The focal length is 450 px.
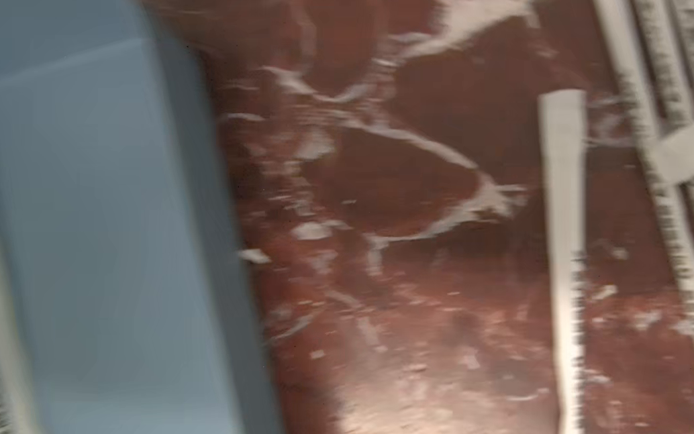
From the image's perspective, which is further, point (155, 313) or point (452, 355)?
point (155, 313)

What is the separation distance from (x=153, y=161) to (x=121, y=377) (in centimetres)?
8.6

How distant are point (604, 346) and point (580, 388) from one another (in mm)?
18

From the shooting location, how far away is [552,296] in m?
0.16

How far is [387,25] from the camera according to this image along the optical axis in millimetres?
180

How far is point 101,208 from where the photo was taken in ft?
0.69

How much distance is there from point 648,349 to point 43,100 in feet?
0.86

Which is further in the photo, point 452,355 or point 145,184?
point 145,184

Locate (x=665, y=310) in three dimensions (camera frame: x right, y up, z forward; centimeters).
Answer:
(12.2, -3.3, 15.2)

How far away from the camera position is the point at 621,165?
0.513 feet

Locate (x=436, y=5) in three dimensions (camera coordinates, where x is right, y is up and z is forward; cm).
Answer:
(3.6, 7.6, 17.5)

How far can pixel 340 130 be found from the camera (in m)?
0.19

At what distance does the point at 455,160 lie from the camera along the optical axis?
0.17 metres

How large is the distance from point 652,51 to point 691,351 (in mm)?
107

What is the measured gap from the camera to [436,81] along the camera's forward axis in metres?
0.17

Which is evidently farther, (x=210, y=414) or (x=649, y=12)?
(x=210, y=414)

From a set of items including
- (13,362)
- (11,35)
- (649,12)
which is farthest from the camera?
(13,362)

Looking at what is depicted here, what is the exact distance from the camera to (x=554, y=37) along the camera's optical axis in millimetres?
163

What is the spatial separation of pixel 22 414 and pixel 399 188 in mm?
185

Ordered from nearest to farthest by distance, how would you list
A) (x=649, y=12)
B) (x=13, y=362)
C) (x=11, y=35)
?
(x=649, y=12) < (x=11, y=35) < (x=13, y=362)

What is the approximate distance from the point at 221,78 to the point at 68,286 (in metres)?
0.10

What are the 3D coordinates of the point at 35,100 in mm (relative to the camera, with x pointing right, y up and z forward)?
(-124, 44, 216)

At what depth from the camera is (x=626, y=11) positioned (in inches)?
6.11
